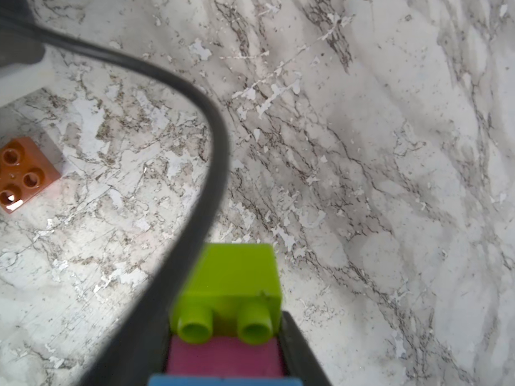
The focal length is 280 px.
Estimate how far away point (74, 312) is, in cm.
20.5
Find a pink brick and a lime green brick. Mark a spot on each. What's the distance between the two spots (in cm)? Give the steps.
Pink brick: pixel (224, 357), depth ≈ 7.1 cm
Lime green brick: pixel (229, 300), depth ≈ 7.2 cm
Difference across the image ≈ 1.3 cm
Depth difference = 7.2 − 7.1 = 0.1 cm
Straight-line distance = √(difference across the image² + depth difference²) = √(1.3² + 0.1²) = 1.3 cm
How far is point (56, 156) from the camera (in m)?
0.189
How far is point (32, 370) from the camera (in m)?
0.203
